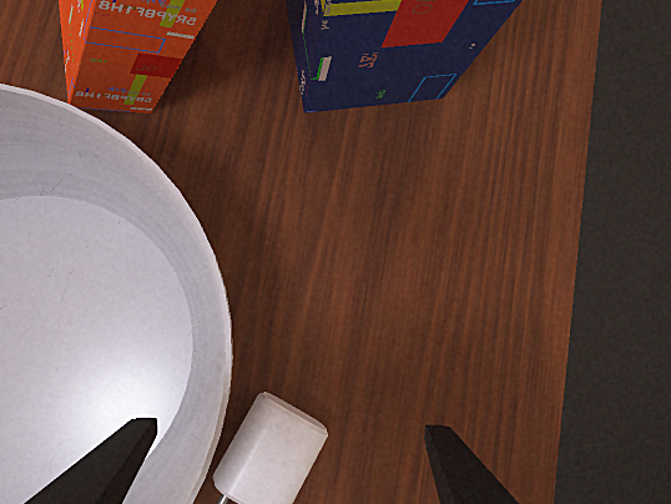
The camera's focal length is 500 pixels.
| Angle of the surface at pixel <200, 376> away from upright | 29 degrees |
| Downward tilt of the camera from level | 79 degrees |
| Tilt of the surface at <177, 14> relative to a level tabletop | 90 degrees |
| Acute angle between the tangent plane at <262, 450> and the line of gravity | 89 degrees |
